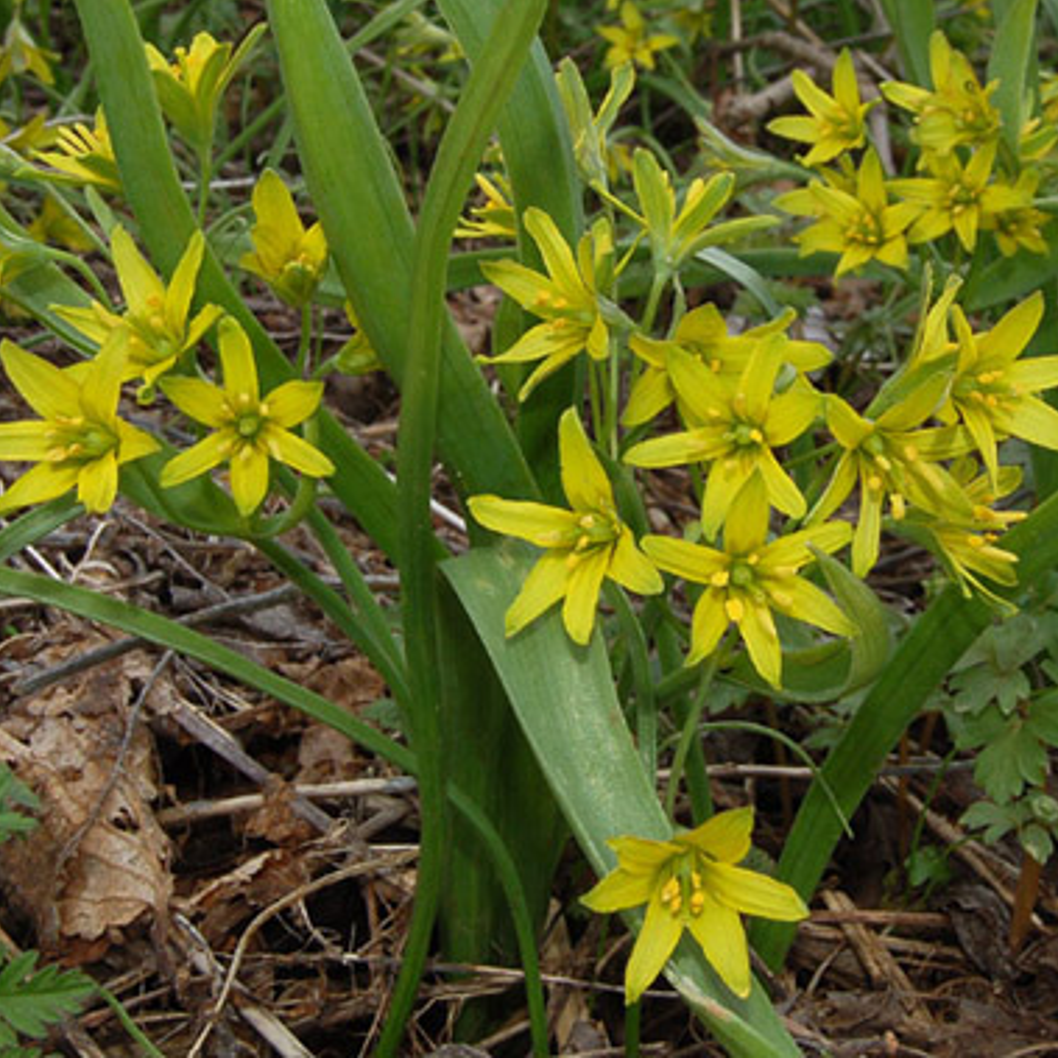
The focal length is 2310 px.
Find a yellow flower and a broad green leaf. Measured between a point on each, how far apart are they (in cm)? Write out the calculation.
Yellow flower: pixel (570, 540), depth ≈ 24.8 cm
Broad green leaf: pixel (372, 207), depth ≈ 25.4 cm
Offset across the image ≈ 4.2 cm
Depth offset = 25.4 − 24.8 = 0.6 cm
Total distance = √(offset across the image² + depth offset²) = √(4.2² + 0.6²) = 4.2 cm
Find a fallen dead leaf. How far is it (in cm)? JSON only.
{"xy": [90, 813], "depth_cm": 30.9}
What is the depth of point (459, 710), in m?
0.272
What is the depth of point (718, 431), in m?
0.248
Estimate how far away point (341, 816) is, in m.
0.323
